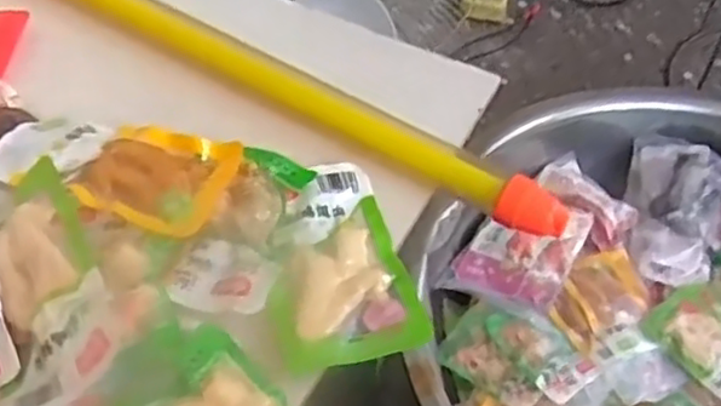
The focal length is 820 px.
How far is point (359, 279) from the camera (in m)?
0.46
